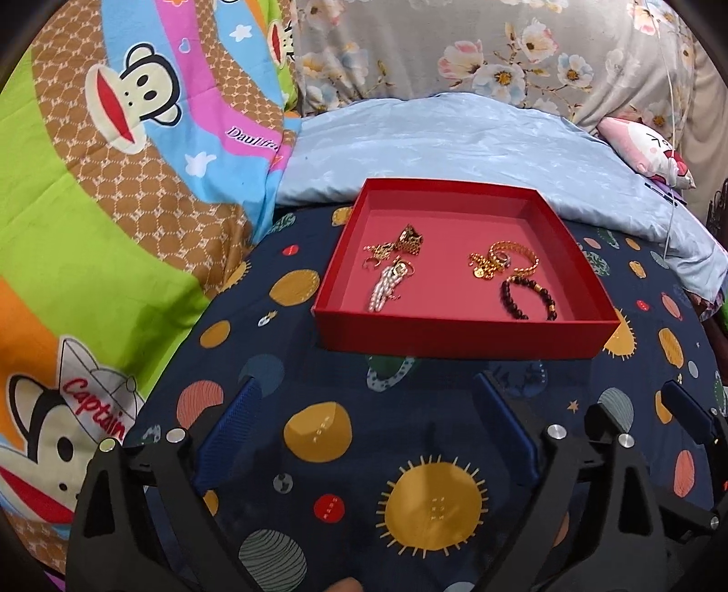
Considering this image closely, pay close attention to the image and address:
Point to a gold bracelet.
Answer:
(505, 260)

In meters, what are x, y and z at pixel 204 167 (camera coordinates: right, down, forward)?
(-0.256, -0.204, 0.360)

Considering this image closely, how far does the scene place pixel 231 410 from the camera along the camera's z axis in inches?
3.39

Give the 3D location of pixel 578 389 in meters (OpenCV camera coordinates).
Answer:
(0.175, 0.076, 0.169)

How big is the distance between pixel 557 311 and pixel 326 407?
0.229 meters

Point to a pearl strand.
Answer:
(382, 292)

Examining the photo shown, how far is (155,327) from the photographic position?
220mm

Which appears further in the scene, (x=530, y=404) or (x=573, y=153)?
(x=573, y=153)

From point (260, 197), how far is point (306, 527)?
1.275 feet

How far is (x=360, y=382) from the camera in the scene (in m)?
0.203

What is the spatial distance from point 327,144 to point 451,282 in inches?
17.50

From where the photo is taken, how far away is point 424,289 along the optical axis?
26.7 cm

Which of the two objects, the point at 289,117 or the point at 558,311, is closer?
the point at 558,311

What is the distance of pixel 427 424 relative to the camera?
17.4cm

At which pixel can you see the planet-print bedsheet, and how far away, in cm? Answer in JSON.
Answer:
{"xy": [319, 433], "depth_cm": 17.3}

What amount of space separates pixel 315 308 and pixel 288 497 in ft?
0.433

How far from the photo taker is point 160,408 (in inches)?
7.38

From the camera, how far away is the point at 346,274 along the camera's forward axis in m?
0.272

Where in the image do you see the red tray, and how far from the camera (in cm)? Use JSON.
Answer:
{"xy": [460, 335], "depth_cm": 18.4}

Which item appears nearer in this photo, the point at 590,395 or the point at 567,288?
the point at 590,395

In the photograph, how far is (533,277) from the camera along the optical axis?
0.265 meters
